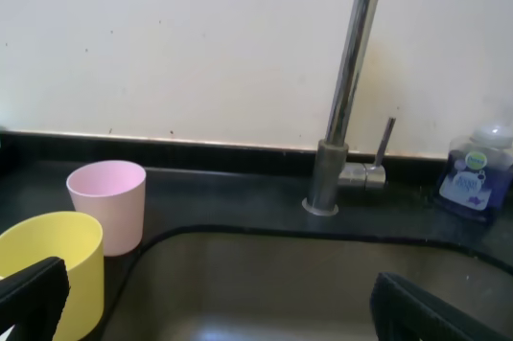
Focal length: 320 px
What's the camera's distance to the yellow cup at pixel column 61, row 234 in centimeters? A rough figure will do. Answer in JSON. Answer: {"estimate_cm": 26}
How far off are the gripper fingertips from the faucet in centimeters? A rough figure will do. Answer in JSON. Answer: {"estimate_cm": 33}
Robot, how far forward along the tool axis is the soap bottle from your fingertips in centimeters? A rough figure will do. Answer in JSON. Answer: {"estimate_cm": 29}
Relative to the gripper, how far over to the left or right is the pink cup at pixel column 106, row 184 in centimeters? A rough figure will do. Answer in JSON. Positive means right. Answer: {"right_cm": -13}
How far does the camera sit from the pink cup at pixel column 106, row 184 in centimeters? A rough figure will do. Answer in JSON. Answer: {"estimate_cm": 34}
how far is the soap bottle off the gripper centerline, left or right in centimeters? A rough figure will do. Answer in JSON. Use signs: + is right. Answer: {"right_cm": 33}
